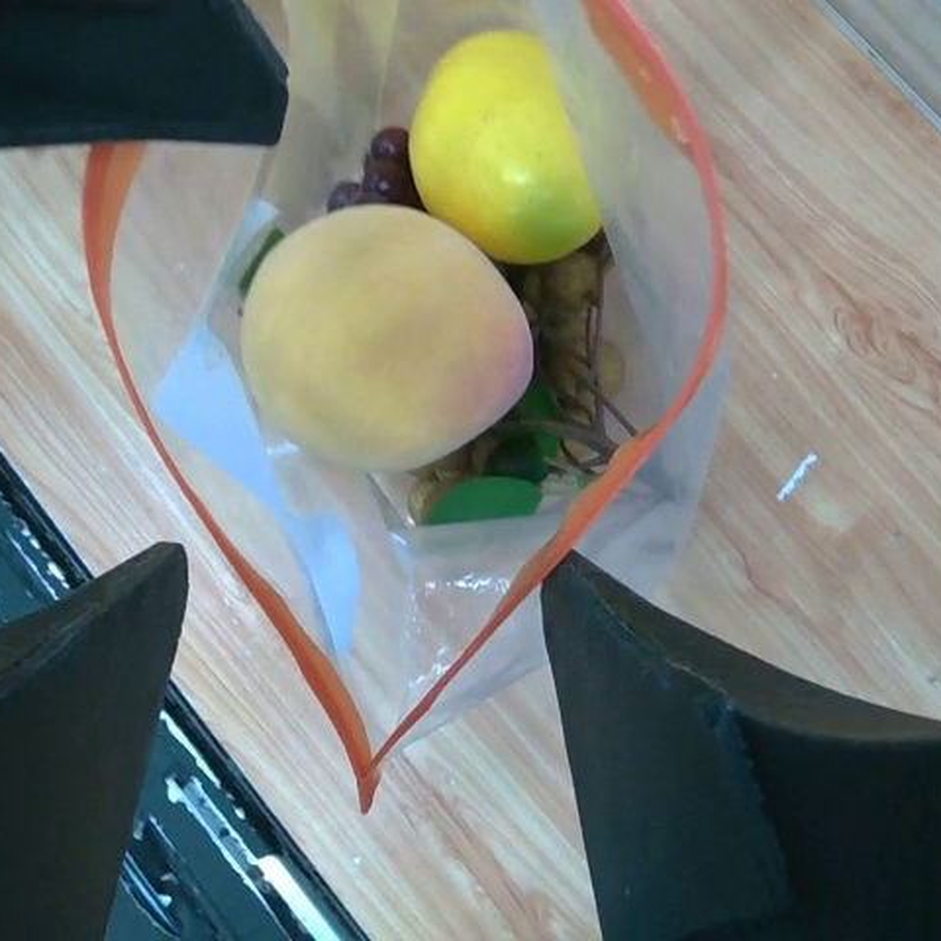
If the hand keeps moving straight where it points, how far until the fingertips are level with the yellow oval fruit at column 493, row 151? Approximately 12.6 centimetres.
